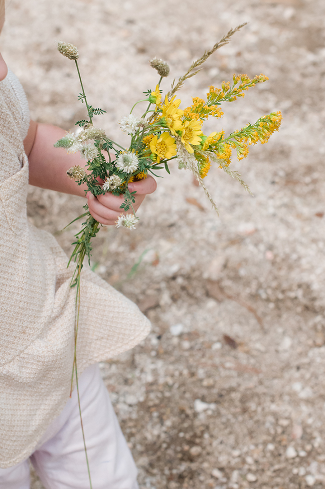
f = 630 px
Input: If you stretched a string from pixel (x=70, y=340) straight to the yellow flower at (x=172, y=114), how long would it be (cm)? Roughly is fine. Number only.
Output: 35
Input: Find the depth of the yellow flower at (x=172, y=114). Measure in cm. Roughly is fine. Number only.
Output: 66
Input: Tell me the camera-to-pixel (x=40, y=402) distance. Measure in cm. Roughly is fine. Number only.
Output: 84
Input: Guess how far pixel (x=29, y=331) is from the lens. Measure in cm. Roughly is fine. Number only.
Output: 80
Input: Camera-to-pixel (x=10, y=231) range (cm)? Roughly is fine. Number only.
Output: 78
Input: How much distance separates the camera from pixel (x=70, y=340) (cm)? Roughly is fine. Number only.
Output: 84
